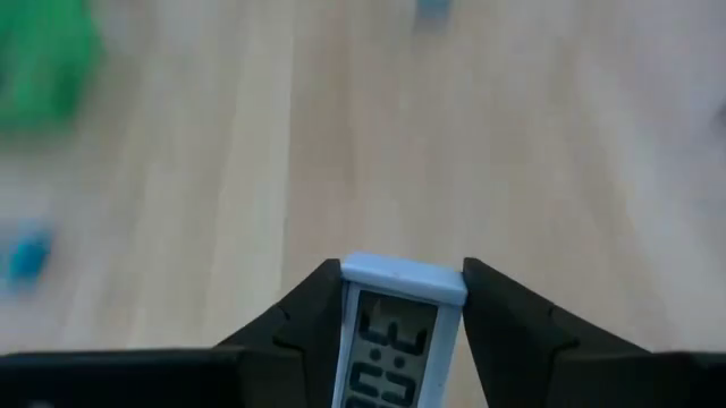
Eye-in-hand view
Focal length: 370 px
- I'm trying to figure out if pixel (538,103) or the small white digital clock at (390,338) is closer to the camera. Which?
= small white digital clock at (390,338)
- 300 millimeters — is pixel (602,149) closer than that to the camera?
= yes
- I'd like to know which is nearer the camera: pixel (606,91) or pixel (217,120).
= pixel (606,91)
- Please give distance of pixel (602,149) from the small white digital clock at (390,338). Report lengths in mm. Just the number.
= 187
